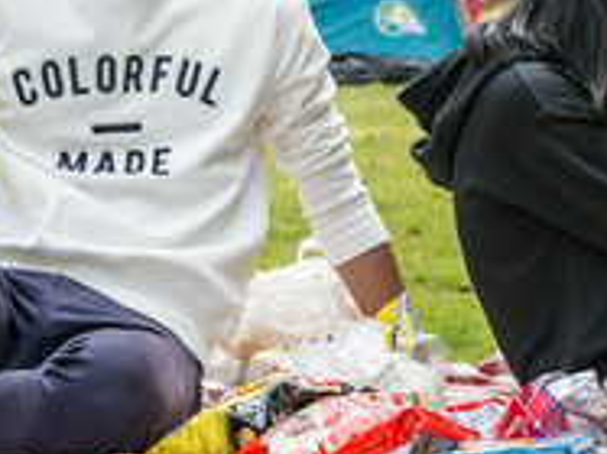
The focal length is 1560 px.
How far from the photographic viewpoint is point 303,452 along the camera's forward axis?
2.73 meters

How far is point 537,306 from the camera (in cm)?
290

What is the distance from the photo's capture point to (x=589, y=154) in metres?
2.68

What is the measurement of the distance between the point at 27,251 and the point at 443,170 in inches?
31.0

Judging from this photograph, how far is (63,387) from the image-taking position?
280cm

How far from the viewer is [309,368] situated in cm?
318

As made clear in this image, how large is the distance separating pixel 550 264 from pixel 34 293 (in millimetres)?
937

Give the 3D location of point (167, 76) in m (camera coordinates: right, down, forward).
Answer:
(-0.26, -0.29, 3.09)

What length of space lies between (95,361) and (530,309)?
79 cm

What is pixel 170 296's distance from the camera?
3013mm

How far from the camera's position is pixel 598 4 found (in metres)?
2.75

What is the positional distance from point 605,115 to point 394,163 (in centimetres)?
481

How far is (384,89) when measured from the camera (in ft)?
37.6

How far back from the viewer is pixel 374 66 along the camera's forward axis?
1193 centimetres

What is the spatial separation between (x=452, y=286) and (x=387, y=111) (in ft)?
16.0

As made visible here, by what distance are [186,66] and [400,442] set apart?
86 cm

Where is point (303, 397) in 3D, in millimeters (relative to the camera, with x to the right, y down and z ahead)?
(4, 320, 2987)

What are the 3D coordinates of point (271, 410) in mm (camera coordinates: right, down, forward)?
(-55, 340, 2965)
